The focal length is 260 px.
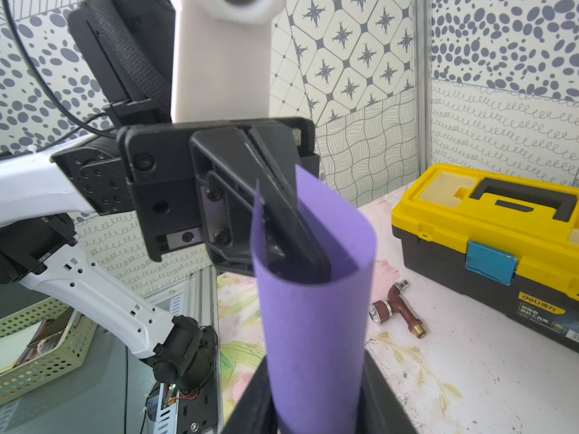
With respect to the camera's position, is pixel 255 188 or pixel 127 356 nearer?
pixel 255 188

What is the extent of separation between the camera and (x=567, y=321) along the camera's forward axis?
343 mm

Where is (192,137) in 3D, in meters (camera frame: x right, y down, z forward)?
(-0.040, -0.031, 0.113)

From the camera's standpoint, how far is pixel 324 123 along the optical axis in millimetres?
694

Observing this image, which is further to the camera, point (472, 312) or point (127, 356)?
point (127, 356)

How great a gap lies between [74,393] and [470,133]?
1.087 m

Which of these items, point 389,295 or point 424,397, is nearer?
point 424,397

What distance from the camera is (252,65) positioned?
130mm

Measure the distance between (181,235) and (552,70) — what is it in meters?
0.632

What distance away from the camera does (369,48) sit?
0.638 metres

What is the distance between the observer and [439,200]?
45.0 cm

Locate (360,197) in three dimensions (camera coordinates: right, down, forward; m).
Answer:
(0.237, -0.062, 0.844)

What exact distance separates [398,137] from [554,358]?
1.981ft

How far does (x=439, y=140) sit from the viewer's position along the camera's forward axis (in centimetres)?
74.3

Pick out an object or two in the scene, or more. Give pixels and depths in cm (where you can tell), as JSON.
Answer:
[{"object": "paper", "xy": [314, 311]}, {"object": "small brass tap", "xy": [393, 306], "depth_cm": 49.9}]

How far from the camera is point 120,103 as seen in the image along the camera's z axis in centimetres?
19.5

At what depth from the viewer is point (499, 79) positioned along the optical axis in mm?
504

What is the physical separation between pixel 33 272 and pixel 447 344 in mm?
626
